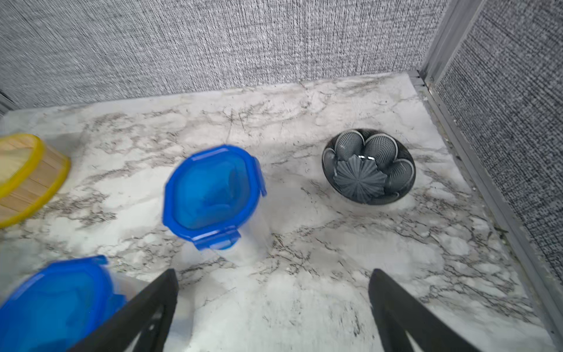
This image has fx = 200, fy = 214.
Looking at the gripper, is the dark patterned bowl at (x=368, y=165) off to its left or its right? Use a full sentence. To grasp the dark patterned bowl at (x=368, y=165), the jaws have to slide right.
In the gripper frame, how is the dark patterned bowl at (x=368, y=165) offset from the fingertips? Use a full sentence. The TCP reaches the dark patterned bowl at (x=368, y=165) after a tool-frame translation of 14.1 cm right, 4.1 cm down and 21.2 cm forward.
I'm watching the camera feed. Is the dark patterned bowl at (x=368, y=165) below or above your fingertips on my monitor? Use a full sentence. In the frame, the dark patterned bowl at (x=368, y=165) is above the fingertips.
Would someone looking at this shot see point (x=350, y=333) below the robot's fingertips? Yes.
